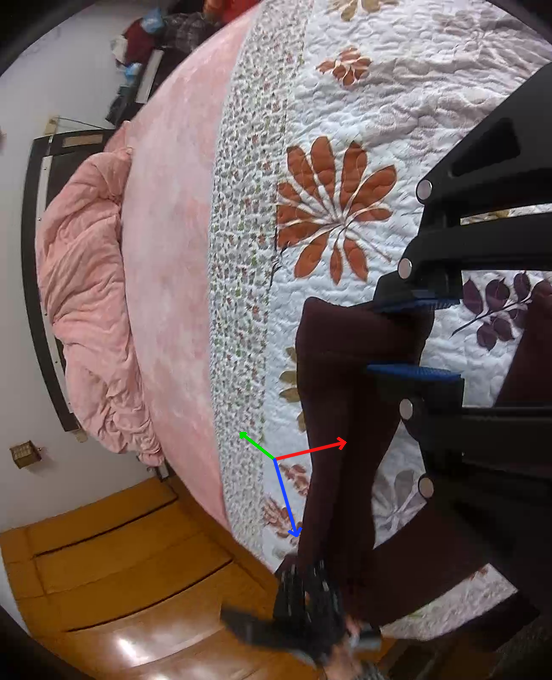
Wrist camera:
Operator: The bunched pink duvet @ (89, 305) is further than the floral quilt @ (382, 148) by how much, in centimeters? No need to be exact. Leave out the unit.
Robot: 66
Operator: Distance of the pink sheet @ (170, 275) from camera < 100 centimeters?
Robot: yes
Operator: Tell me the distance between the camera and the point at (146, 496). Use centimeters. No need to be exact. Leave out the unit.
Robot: 171
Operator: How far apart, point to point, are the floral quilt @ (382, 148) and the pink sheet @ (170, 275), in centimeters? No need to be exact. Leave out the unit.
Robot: 51
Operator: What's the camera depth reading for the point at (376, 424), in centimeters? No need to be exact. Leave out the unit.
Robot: 15
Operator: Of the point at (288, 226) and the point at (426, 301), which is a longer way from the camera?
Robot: point at (288, 226)
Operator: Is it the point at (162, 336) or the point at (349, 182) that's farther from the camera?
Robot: point at (162, 336)
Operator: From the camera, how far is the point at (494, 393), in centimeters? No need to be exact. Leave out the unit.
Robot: 17
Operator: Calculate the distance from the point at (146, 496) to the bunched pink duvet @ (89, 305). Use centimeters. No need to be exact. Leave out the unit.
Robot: 178
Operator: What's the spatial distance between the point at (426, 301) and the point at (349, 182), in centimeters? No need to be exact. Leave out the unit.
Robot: 21
